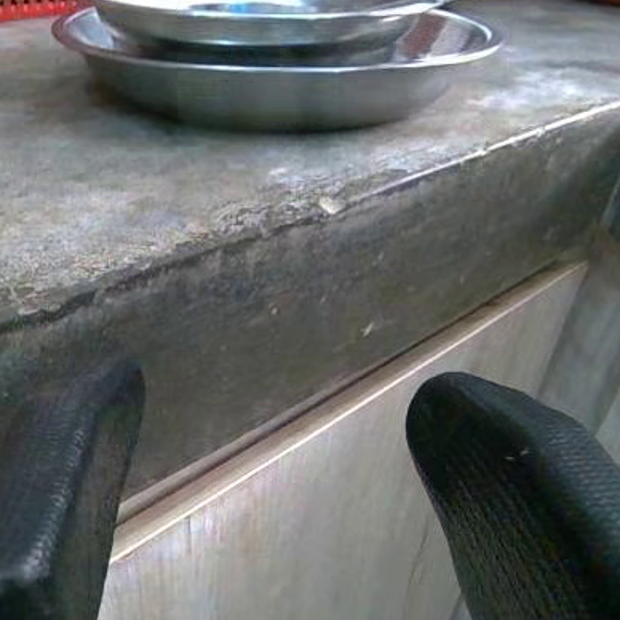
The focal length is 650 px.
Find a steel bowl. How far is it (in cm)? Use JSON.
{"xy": [290, 98], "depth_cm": 22.5}
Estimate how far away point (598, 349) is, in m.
0.399
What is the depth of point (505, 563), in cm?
7.3
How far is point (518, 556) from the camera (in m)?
0.070
